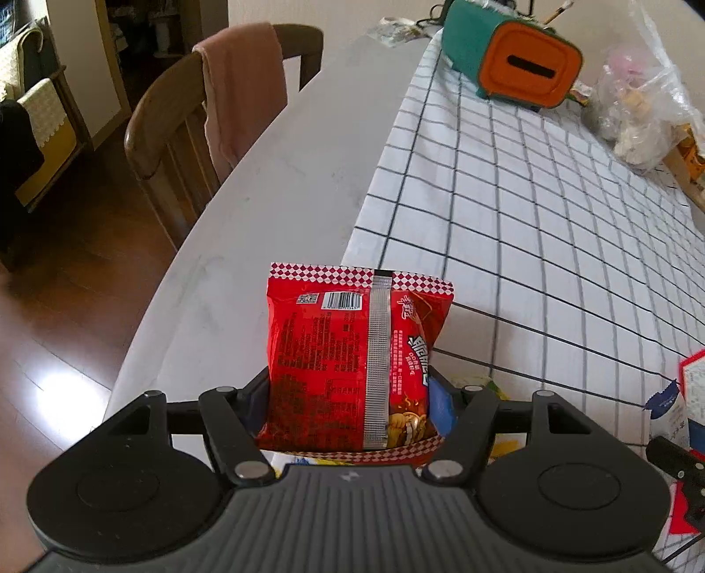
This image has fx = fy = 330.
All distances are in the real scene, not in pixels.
- how far the point at <295, 200> from the point at <79, 307>
- 1.182 m
- How far off is the point at <280, 394> from whoever took this picture?
- 0.129 m
- Can you tell me whether the point at <201, 269> or the point at <79, 307> is closer to the camera?
- the point at <201, 269>
- Which one is deeper in the image, the point at <366, 436> or the point at <272, 259>?
- the point at <272, 259>
- From this vantage point, how far off is the point at <295, 200>?
- 0.261 m
- Depth reading at the point at <239, 205>?
- 0.253 m
- The point at <366, 436> and the point at <272, 259>: distance?
- 0.150 m
